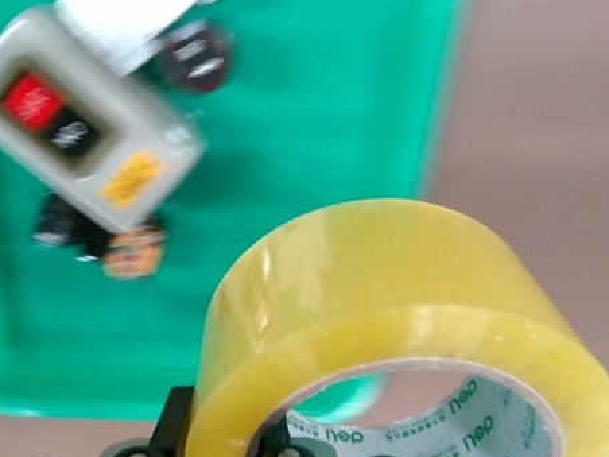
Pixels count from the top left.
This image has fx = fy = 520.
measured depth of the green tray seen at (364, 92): 0.280 metres
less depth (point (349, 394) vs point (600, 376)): point (600, 376)
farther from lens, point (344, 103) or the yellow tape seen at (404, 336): point (344, 103)
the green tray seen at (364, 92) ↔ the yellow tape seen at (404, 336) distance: 0.195 metres
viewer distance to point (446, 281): 0.115 metres
